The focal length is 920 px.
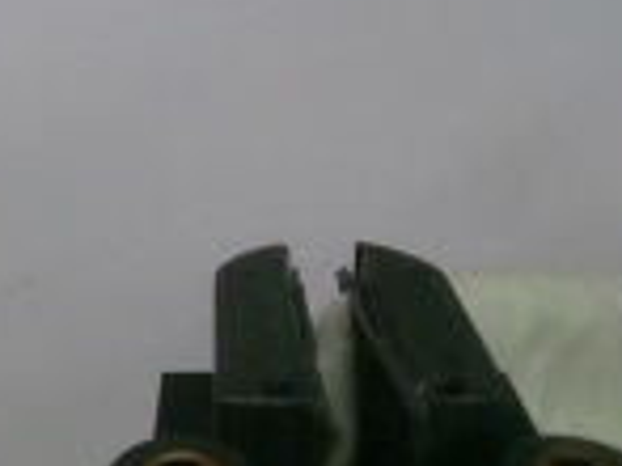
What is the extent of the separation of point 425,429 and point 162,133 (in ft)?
0.85

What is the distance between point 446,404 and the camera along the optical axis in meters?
0.08

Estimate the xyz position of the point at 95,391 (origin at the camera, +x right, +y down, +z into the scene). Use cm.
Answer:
(-6.1, 4.4, 25.1)

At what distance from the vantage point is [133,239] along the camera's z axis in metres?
0.29

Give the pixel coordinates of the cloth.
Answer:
(577,370)

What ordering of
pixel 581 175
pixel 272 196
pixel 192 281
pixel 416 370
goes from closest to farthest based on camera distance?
pixel 416 370 < pixel 192 281 < pixel 272 196 < pixel 581 175

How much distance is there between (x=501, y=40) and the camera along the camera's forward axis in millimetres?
414

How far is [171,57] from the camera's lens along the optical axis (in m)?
0.35

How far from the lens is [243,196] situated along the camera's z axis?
31.5cm

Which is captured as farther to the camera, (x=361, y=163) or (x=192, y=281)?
(x=361, y=163)

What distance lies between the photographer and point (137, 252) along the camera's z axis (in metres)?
0.29

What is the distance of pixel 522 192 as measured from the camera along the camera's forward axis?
35.1 centimetres

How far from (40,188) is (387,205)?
120mm

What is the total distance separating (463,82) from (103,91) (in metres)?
0.15

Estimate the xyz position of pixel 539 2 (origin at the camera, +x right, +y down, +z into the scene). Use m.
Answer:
(0.105, -0.107, 0.443)

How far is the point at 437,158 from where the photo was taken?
35.2 centimetres

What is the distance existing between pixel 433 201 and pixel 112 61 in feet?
0.43
